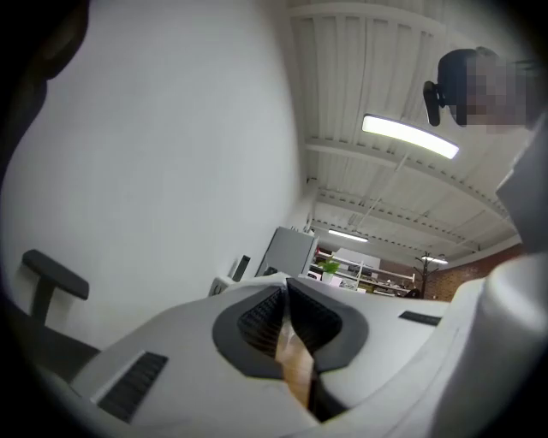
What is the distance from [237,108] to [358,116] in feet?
4.90

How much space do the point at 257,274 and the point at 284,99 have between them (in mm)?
1844

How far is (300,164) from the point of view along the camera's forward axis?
72.18 inches

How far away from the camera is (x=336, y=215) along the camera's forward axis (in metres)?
3.35

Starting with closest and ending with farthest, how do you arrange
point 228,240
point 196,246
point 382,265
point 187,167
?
point 187,167 → point 196,246 → point 228,240 → point 382,265

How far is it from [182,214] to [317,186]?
2.41 metres

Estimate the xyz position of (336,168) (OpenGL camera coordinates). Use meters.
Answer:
(0.974, 0.840, -2.102)

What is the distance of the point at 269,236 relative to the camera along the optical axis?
4.906 ft

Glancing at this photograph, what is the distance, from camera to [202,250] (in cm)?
66.3

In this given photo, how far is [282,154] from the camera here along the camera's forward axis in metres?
1.24

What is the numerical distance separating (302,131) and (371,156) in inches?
38.20

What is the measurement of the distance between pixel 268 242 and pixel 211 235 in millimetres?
897

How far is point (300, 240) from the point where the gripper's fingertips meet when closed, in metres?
1.45

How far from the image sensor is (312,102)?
1281 millimetres

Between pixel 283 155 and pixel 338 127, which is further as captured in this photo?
pixel 338 127

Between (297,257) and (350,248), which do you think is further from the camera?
(350,248)

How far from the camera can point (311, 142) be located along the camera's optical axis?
5.566 ft

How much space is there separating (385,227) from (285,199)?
2981 mm

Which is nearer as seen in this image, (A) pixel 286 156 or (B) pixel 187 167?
(B) pixel 187 167

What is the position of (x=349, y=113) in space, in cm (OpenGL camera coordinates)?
(84.9, 126.5, -122.8)

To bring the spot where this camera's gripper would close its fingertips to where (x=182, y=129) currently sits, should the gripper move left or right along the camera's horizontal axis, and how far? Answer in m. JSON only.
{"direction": "left", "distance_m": 0.398}

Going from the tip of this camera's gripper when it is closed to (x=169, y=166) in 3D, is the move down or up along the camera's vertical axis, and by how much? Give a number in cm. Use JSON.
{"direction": "up", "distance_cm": 24.6}

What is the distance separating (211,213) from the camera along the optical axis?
0.66m

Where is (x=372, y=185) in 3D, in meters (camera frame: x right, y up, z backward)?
(1.675, 0.554, -2.030)

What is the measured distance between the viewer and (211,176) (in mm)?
594

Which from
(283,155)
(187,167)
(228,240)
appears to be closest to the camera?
(187,167)

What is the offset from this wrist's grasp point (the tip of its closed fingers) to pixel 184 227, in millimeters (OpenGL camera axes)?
(-467, -6, -420)
